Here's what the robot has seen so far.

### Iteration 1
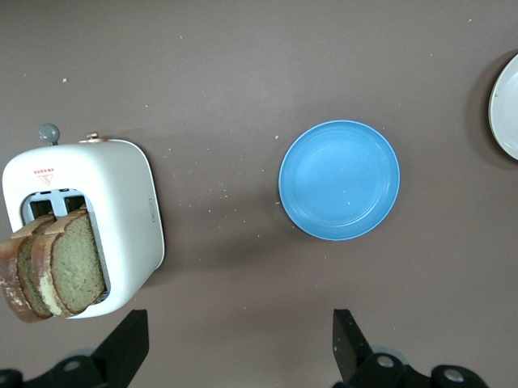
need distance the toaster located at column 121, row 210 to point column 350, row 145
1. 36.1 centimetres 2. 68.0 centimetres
1
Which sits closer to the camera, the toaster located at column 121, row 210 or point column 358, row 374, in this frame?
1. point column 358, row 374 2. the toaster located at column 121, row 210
1

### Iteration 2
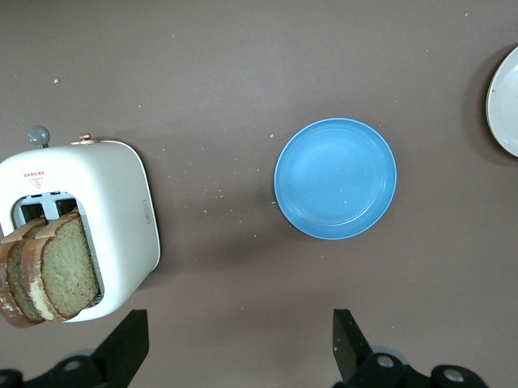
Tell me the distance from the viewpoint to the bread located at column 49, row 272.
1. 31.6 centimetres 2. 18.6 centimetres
1
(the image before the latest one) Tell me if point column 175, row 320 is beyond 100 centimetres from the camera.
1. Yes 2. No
2
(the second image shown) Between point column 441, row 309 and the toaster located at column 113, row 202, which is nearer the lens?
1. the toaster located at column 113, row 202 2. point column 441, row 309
1

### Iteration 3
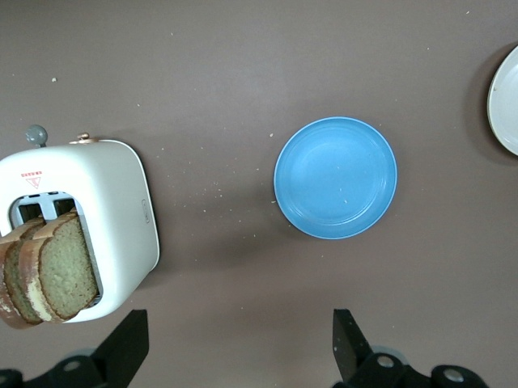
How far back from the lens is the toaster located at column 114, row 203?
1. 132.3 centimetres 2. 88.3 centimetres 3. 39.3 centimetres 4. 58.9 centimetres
3
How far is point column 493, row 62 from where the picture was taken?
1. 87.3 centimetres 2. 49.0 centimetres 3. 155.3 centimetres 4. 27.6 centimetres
2
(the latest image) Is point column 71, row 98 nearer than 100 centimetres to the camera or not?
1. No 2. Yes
2

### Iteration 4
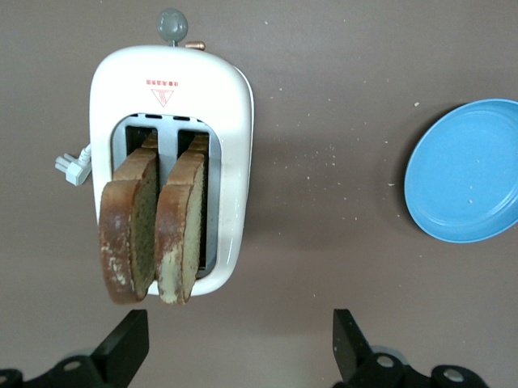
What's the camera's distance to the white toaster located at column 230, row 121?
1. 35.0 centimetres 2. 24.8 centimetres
2
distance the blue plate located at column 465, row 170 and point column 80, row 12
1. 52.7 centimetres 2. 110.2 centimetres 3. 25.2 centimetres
1

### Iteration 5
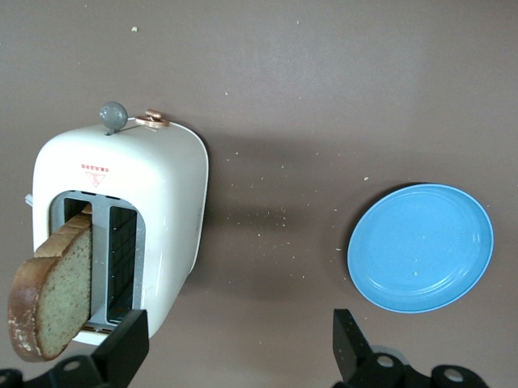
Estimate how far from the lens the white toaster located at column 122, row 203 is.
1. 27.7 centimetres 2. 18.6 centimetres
1
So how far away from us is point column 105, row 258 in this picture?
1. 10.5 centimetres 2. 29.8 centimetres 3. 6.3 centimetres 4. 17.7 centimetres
2

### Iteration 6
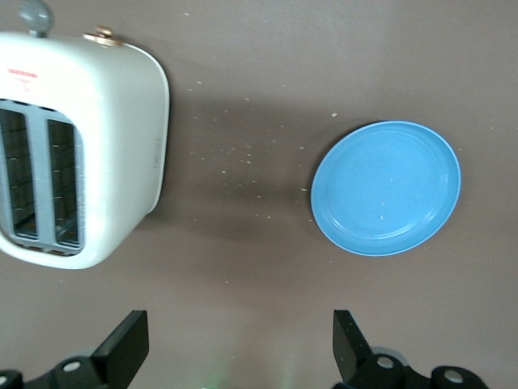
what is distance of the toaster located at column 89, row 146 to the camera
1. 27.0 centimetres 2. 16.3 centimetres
1
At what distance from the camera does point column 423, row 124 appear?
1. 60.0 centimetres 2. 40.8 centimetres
2
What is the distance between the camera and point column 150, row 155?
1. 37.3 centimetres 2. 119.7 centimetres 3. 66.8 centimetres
1
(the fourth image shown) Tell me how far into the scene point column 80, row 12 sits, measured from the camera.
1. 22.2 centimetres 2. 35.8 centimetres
2
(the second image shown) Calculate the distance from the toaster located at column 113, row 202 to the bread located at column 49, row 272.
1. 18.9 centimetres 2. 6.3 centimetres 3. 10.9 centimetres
3
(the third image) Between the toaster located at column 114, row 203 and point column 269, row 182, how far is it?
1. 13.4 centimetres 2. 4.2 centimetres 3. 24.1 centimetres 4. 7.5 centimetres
3
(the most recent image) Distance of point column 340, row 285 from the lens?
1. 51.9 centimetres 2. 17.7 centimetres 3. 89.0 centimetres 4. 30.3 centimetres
1
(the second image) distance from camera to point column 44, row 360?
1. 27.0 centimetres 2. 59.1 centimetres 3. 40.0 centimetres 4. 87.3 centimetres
2
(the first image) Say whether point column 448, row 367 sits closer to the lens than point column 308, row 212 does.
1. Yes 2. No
1
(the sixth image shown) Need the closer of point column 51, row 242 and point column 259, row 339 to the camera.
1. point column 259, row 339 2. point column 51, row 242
2
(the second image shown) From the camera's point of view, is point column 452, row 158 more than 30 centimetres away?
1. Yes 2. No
1
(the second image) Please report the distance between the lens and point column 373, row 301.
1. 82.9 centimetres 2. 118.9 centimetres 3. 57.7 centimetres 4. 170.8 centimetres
3
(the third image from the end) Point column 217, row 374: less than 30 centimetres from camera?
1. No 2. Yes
1
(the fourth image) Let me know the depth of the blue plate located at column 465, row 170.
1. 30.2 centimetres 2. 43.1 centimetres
2
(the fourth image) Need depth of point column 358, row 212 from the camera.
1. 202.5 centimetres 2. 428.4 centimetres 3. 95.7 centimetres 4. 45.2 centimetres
4
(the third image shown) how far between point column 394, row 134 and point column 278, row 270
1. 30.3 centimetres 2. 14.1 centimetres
1
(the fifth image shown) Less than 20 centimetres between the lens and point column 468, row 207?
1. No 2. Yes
1
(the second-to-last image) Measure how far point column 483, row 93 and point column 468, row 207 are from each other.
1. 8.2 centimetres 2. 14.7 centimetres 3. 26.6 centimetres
2
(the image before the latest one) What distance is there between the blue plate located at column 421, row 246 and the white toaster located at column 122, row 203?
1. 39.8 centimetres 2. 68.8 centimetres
1
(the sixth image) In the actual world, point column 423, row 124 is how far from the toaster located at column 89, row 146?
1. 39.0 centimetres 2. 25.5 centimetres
1
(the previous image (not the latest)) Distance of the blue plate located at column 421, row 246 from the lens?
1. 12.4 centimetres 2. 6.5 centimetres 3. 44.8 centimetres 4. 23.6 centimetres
3
